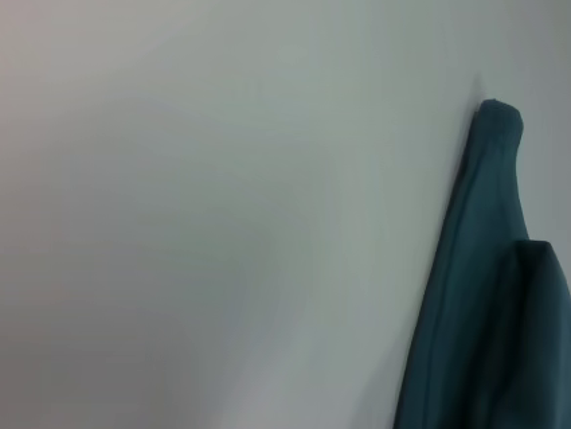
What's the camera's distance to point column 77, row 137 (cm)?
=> 12.6
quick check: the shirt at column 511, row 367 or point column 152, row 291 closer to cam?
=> point column 152, row 291
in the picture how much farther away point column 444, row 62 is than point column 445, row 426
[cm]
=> 4.2
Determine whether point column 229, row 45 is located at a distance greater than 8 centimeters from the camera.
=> Yes.
